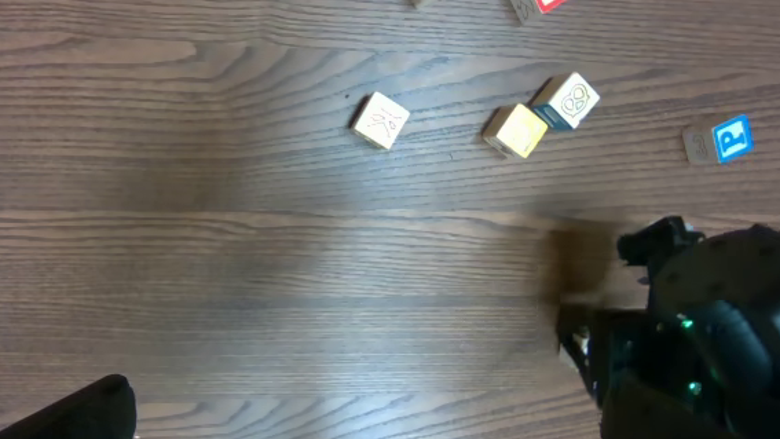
Q: Compared to the blue-lettered cream block located at (567, 99), is the pale cream wooden cube located at (383, 117) more to the left or to the right in this photo?
A) right B) left
A: B
Q: If the robot picked up the yellow wooden cube located at (515, 131), would it need to carry it left or right to reach the pale cream wooden cube located at (383, 117)?
A) right B) left
A: B
Q: Does the yellow wooden cube located at (515, 131) have a width below 0.022 meters?
A) No B) Yes
A: A
Q: Would the gripper, opening to 0.05 meters, be too small for the pale cream wooden cube located at (383, 117)?
A) No B) Yes
A: A
